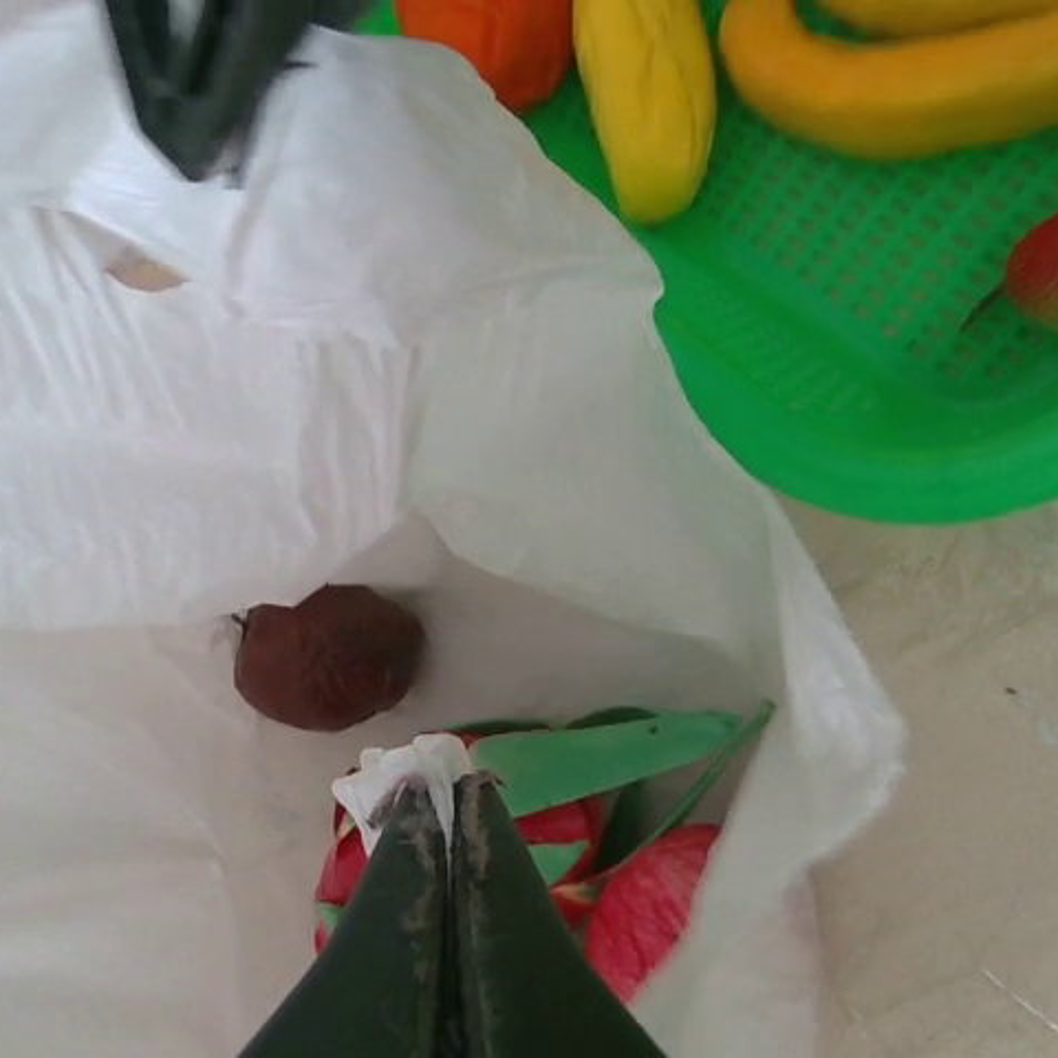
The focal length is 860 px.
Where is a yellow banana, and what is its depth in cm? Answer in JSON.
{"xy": [642, 49], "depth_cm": 30.5}
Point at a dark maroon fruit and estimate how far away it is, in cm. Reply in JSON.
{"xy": [327, 662], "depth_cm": 37.0}
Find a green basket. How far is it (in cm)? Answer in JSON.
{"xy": [827, 274], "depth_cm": 29.7}
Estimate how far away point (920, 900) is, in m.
0.274
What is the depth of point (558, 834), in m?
0.282
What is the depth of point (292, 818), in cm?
47.0
